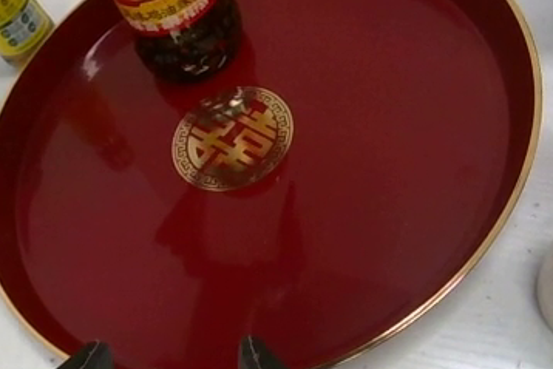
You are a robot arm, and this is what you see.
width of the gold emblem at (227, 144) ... 2.7 inches
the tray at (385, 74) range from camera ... 12.7 inches
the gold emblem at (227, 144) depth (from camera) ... 13.3 inches
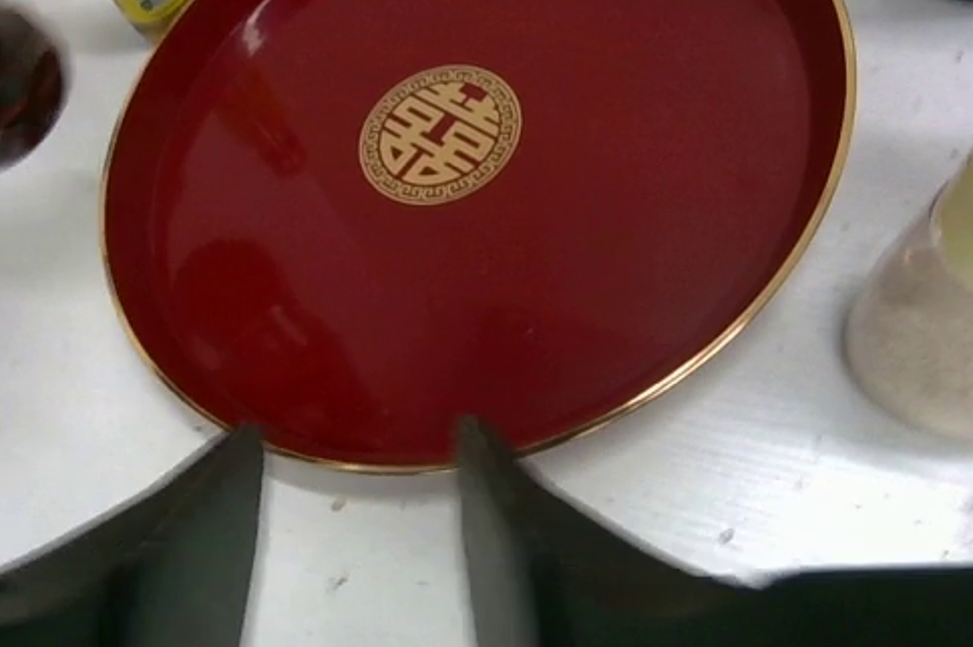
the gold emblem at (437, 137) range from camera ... 13.1 inches
